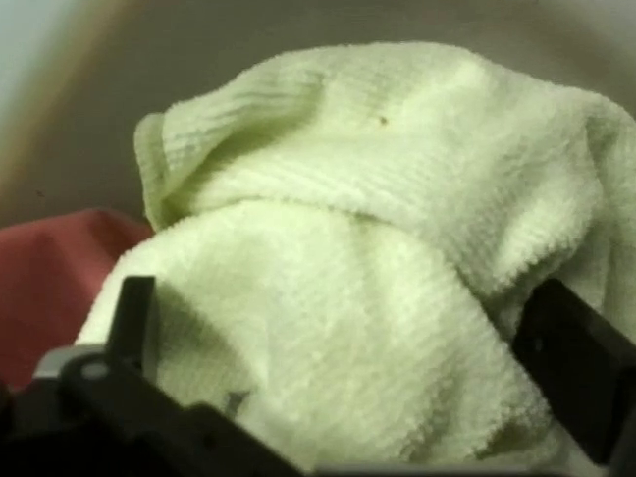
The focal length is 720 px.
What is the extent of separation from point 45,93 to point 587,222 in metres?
0.146

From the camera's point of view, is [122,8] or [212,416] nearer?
[212,416]

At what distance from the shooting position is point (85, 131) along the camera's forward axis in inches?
8.22

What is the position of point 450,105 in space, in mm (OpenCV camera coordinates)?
(28, -29, 161)

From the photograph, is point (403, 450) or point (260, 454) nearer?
point (260, 454)

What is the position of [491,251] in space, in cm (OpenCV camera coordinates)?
(3.4, 0.2, 15.3)

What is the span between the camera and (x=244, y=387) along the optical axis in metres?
0.153

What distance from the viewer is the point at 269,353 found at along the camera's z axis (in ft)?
0.488

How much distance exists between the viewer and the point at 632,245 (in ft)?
0.615

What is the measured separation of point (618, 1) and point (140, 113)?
0.131 m

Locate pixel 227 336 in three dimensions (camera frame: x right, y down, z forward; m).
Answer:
(-0.020, 0.021, 0.154)

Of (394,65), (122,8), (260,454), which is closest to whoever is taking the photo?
(260,454)

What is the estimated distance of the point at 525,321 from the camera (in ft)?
0.542

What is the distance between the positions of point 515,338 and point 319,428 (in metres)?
0.055

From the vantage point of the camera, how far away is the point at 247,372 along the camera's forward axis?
0.153 meters

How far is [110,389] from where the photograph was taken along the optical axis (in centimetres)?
10.9

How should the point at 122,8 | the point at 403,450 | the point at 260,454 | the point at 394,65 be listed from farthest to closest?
the point at 122,8 → the point at 394,65 → the point at 403,450 → the point at 260,454

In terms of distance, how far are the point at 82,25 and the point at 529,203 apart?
0.126 metres

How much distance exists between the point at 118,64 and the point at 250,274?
0.088 metres

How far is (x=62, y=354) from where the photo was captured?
5.19 inches

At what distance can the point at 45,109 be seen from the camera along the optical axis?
0.204 m

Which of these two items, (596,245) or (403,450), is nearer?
(403,450)

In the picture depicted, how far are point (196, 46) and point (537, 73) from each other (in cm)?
9.6
